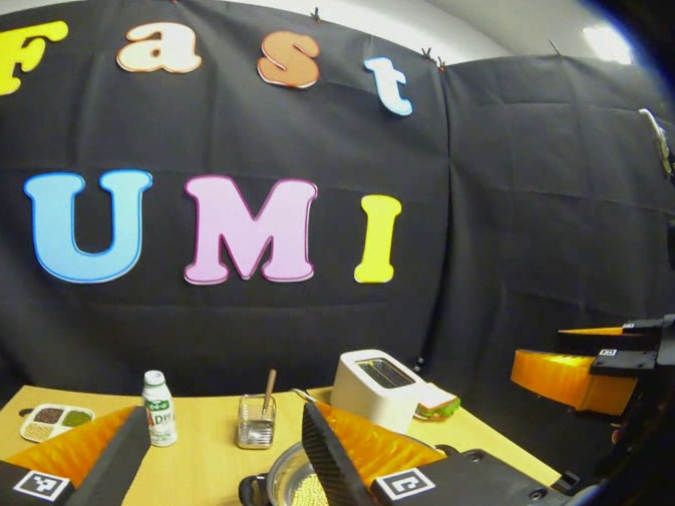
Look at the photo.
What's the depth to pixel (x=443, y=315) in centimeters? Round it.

around 123 centimeters

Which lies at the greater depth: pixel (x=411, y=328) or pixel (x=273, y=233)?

pixel (x=411, y=328)

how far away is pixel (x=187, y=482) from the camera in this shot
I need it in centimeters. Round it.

around 39 centimeters

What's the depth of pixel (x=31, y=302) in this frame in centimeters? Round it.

around 52 centimeters

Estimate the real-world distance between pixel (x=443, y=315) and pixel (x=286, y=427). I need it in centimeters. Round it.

around 82 centimeters

